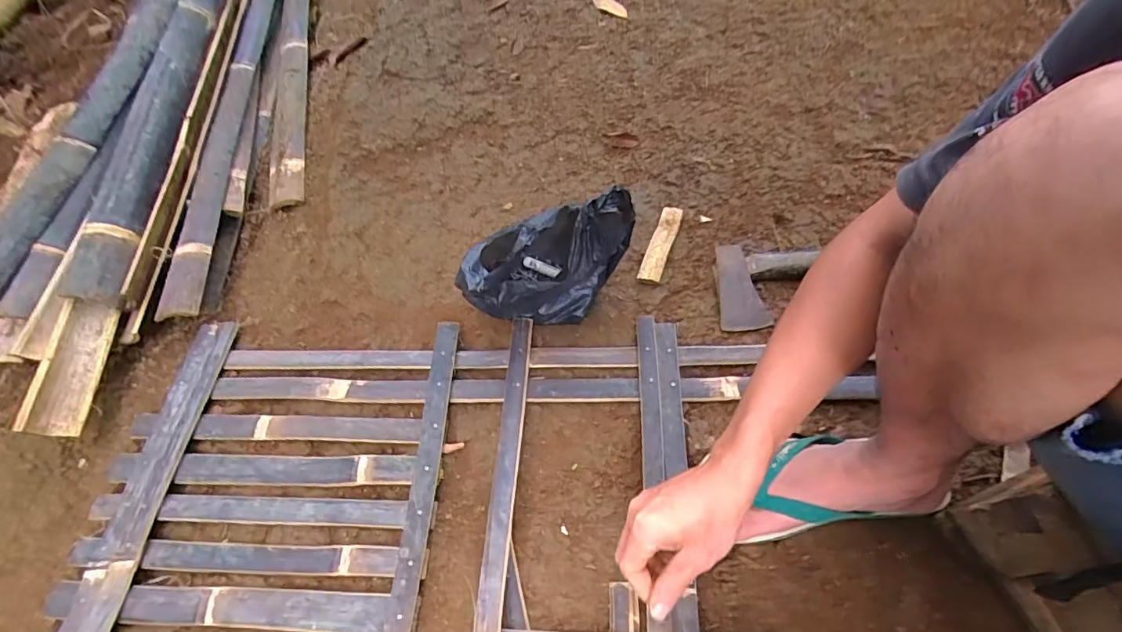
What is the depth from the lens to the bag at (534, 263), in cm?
63.6
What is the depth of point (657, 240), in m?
0.743
